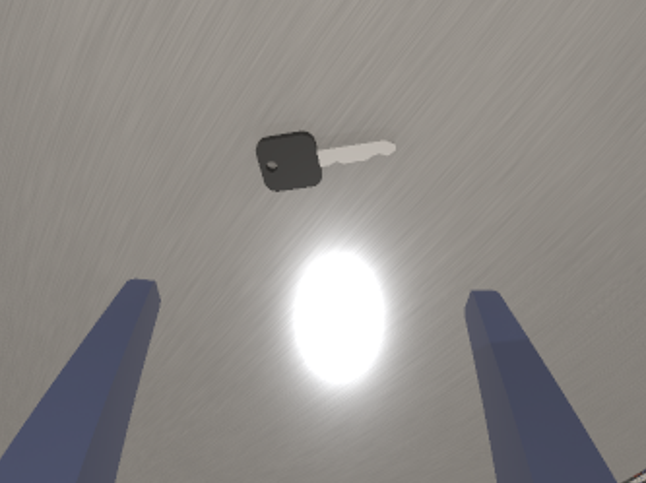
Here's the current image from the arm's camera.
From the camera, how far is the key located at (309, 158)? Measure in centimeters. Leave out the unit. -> 15.3
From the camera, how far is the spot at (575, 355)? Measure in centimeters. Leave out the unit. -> 22.8
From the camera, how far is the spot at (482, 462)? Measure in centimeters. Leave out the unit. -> 30.6
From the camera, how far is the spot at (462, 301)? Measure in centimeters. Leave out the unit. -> 19.9
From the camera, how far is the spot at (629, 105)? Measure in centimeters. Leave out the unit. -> 14.0
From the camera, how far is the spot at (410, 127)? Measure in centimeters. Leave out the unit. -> 14.8
